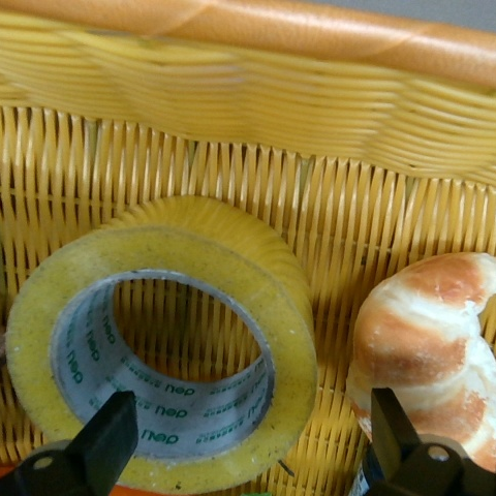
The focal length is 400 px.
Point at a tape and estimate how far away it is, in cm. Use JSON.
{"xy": [211, 436], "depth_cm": 16.2}
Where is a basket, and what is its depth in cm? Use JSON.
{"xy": [390, 149], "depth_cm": 14.0}
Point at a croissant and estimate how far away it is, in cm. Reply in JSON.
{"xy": [420, 346], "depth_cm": 14.3}
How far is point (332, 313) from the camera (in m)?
0.18
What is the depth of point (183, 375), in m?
0.20
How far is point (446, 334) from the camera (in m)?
0.14
